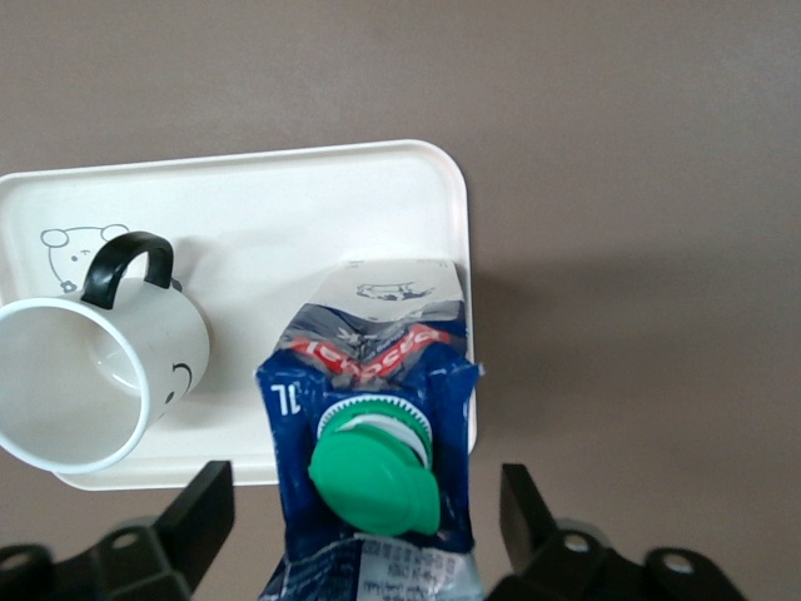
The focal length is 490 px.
Operator: If the two were slid sideways, each keeping its distance from the camera, until they overlapped in the picture, which of the green cap at pixel (371, 478) or the cup would be partly hidden?
Robot: the cup
Operator: If you traced a finger across the picture starting from its left side, would it hit the green cap at pixel (371, 478) after the cup?
Robot: yes
Operator: Which border of the image, right or left, is nearer to the cup?
Robot: left
